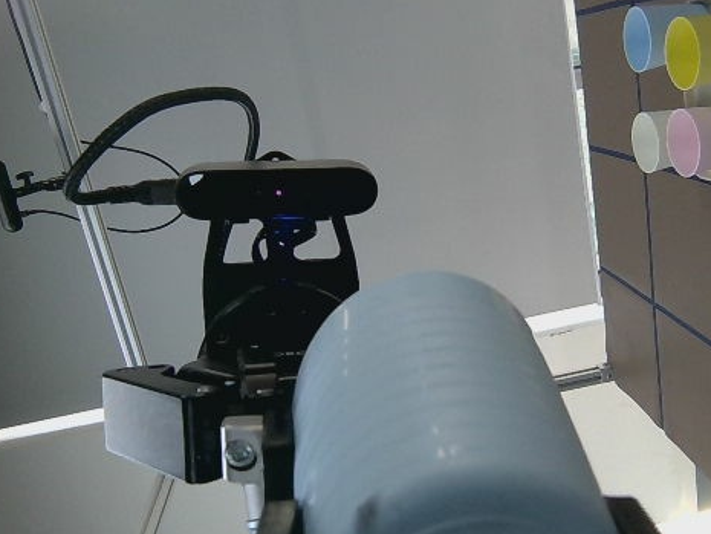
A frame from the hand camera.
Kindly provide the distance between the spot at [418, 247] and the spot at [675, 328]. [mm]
approx. 1369 millimeters
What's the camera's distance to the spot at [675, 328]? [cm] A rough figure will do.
approx. 109 centimeters
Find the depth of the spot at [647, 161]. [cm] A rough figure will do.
approx. 88 centimeters
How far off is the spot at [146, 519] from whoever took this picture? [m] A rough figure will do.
approx. 1.31 meters
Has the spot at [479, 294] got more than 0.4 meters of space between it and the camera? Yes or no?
no
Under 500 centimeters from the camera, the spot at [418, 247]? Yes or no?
yes
